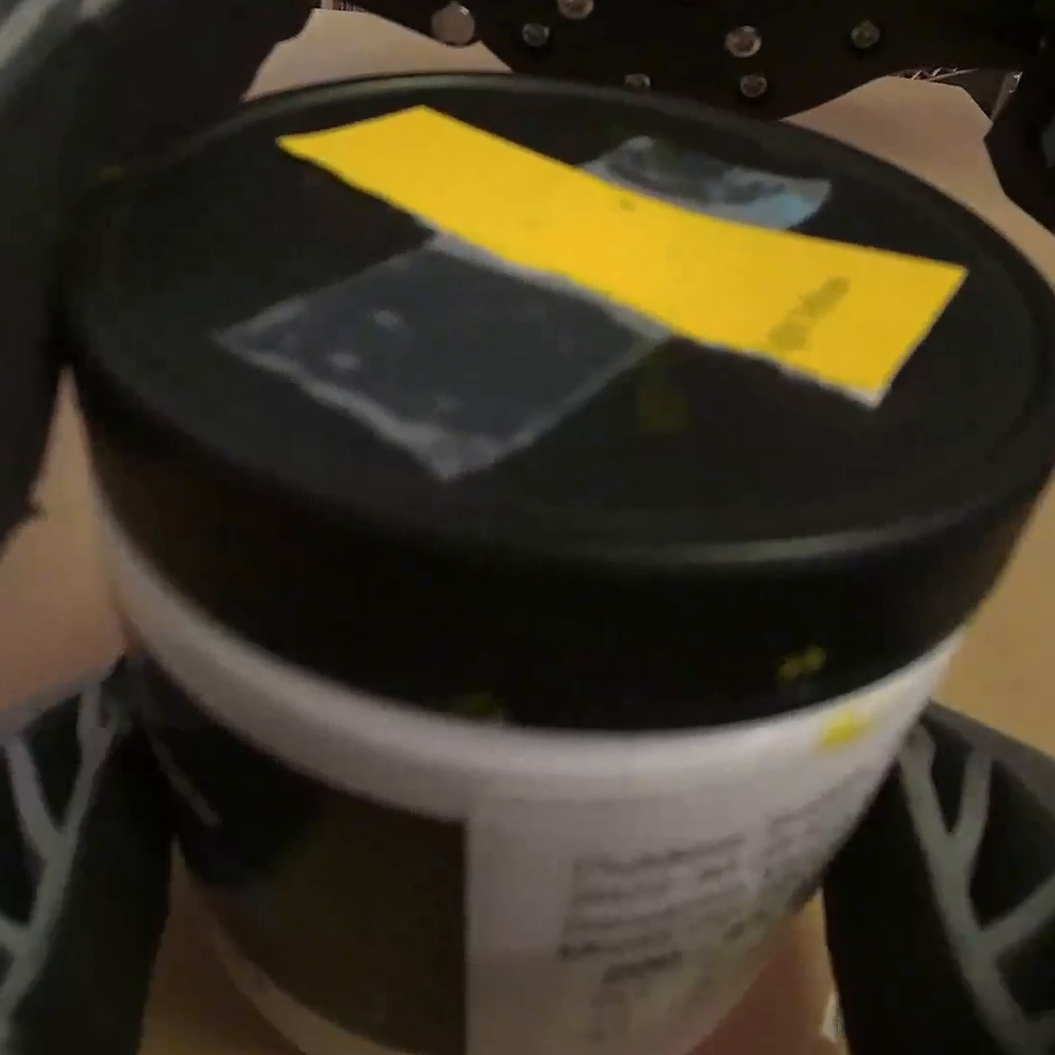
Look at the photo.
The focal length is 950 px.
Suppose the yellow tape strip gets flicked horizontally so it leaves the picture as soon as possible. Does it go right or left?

right

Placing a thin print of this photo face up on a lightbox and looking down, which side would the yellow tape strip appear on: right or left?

right

